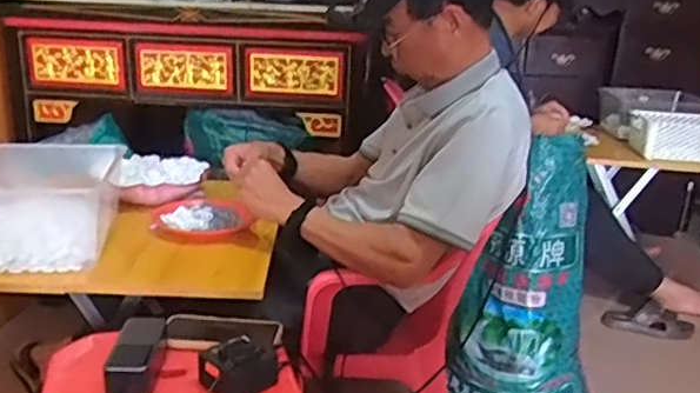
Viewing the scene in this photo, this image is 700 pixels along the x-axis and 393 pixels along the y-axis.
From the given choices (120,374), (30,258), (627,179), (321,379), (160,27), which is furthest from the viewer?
(627,179)

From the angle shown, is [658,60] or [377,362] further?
[658,60]

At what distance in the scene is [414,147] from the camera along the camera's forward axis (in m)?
1.110

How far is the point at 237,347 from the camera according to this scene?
0.826 meters

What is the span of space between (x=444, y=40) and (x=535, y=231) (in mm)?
500

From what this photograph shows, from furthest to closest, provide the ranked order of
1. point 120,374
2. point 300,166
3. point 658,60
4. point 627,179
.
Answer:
point 658,60 → point 627,179 → point 300,166 → point 120,374

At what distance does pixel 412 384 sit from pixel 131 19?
3.548 feet

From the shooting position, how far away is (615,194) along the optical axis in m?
2.048

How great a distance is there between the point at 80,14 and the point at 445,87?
38.93 inches

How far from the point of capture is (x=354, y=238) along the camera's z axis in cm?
106.1

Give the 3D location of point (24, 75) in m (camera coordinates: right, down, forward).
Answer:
(-0.807, -0.298, 1.687)

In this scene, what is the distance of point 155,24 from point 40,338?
0.788 meters

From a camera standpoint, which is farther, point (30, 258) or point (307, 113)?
point (307, 113)

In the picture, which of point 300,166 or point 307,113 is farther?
point 307,113

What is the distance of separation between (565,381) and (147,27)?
4.144ft

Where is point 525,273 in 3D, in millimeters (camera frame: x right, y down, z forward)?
(362, 160, 1406)

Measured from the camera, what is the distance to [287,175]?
1365 mm

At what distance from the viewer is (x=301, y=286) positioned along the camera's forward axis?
116.1 centimetres

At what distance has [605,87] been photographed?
2.389 m

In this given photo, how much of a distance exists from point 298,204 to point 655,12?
1.784m

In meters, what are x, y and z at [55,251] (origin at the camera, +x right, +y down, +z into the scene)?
(-0.468, 0.087, 1.075)

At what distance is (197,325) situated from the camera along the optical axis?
3.126ft

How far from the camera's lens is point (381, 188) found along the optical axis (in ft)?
3.901
